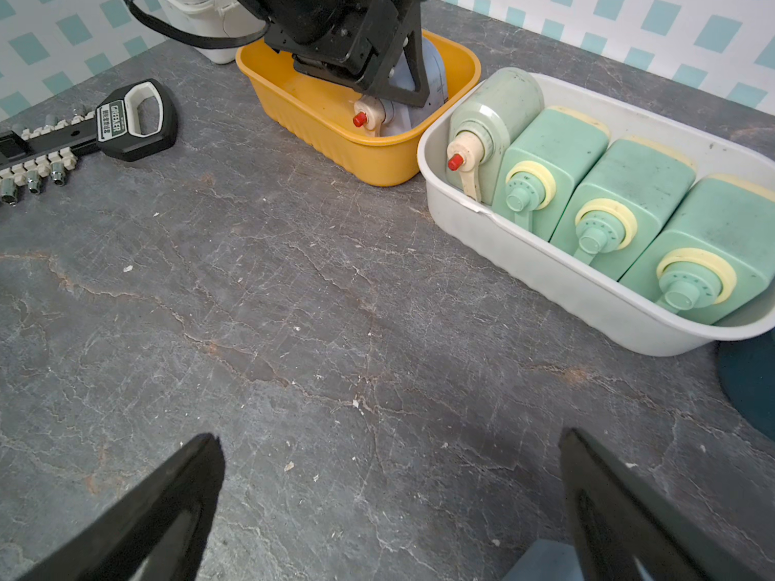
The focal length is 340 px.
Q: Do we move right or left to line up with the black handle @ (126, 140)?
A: Left.
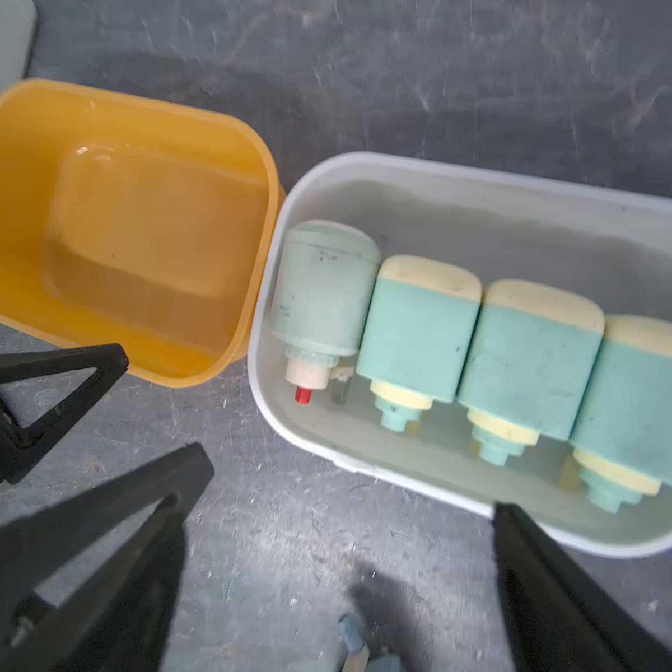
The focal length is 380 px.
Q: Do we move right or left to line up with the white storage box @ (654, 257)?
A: Right.
